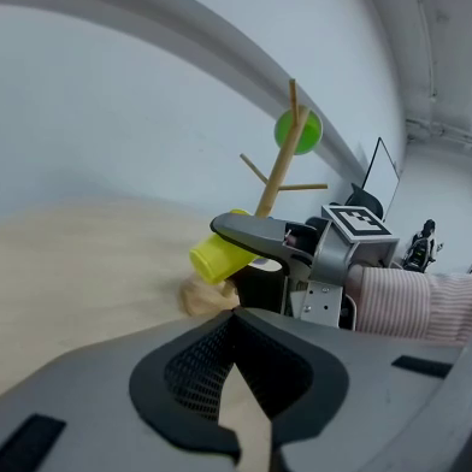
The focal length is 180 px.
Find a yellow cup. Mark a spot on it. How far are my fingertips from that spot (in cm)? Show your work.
Where the fingertips would meet: at (246, 297), depth ≈ 11.0 cm
Yellow cup: at (214, 258), depth ≈ 17.8 cm
Ahead = object depth - fingertip depth = 17.8 - 11.0 = 6.8 cm
Right of the fingertips ≈ -2.7 cm
Down from the fingertips ≈ -0.9 cm
Straight-line distance = √(ahead² + right² + down²) = √(6.8² + (-2.7)² + (-0.9)²) = 7.4 cm
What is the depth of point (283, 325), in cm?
8.2
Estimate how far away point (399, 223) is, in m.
2.672
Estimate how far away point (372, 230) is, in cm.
15.1
